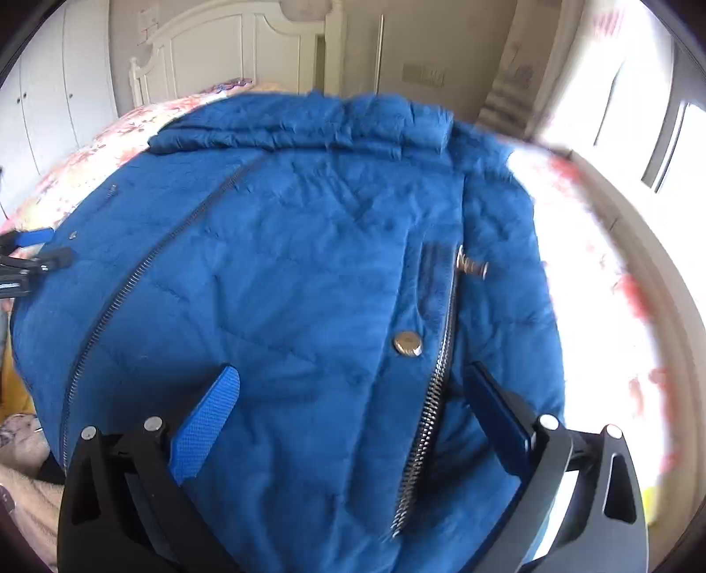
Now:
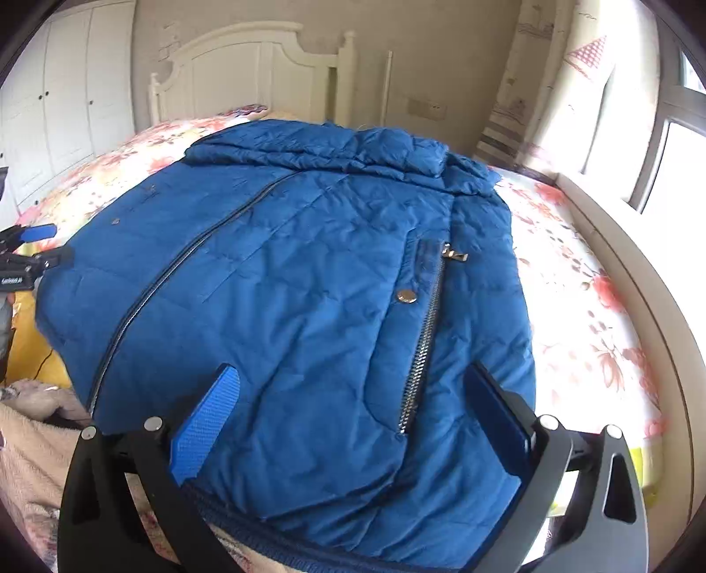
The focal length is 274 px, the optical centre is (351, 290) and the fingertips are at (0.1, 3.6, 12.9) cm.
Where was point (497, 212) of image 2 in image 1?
[519, 201]
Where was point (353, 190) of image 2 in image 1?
[337, 174]
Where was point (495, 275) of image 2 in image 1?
[524, 299]
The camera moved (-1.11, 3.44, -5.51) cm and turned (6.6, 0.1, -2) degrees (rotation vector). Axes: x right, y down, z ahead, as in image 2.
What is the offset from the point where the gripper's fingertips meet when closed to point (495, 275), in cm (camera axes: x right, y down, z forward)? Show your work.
Same point in image 1: (524, 299)
Lens distortion: large, but it mostly cancels out here
Without the rotation = (524, 299) rotated by (-6.6, -0.1, 2) degrees = (524, 337)
Shift in y = 337 − 275 = 62 px
Pixels from centre = 337 − 290 = 47 px
Depth = (focal length × move down − pixels from centre × move ahead) ÷ shift = (274 × 3.44 − 47 × (-5.51)) ÷ 62 = (942.56 − (-258.97)) ÷ 62 = 1201.53 ÷ 62 = 19.4 cm
Right of the camera ≈ 11.3 cm
Down from the camera ≈ -1.2 cm
Offset = (right, down, depth) − fingertips = (11.3, -1.2, 19.4) − (0.1, 3.6, 12.9) = (11.2, -4.8, 6.5) cm
Is that point where the fingertips would close? no
